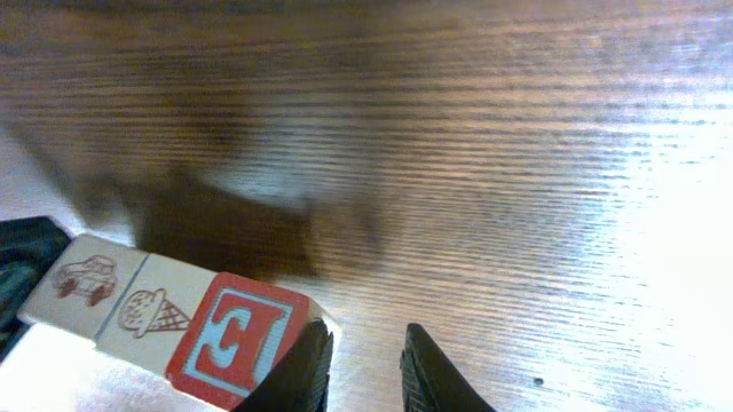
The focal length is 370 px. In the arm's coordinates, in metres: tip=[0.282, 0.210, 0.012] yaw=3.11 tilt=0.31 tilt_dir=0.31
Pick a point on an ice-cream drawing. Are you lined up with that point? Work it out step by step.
Ice-cream drawing: pixel (149, 314)
Where the gripper would land: (384, 282)
Gap right in the image ≈ -0.061 m
Gap up in the image ≈ -0.001 m
Image right, in the arm's axes = (cos(yaw), sin(yaw)) = (cos(3.11), sin(3.11)) = (-1.000, 0.032)
Image up, in the arm's axes = (-sin(yaw), cos(yaw)) = (-0.032, -1.000)
Move = gap right × image right + gap up × image up = -0.061 × (-1.000, 0.032) + (-0.001) × (-0.032, -1.000) = (0.061, -0.001) m
Target = tip + move = (0.282, 0.210) + (0.061, -0.001) = (0.343, 0.209) m
Distance to move = √(0.061² + (-0.001)²) = 0.061 m
Lined up (within 0.02 m)? 0.061 ≥ 0.02, so no
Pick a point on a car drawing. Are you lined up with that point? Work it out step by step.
Car drawing: pixel (85, 278)
Where the gripper would land: (384, 282)
Gap right in the image ≈ -0.089 m
Gap up in the image ≈ 0.000 m
Image right, in the arm's axes = (cos(yaw), sin(yaw)) = (cos(3.11), sin(3.11)) = (-1.000, 0.032)
Image up, in the arm's axes = (-sin(yaw), cos(yaw)) = (-0.032, -1.000)
Move = gap right × image right + gap up × image up = -0.089 × (-1.000, 0.032) + 0.000 × (-0.032, -1.000) = (0.089, -0.003) m
Target = tip + move = (0.282, 0.210) + (0.089, -0.003) = (0.371, 0.207) m
Distance to move = √(0.089² + (-0.003)²) = 0.089 m
Lined up (within 0.02 m)? 0.089 ≥ 0.02, so no
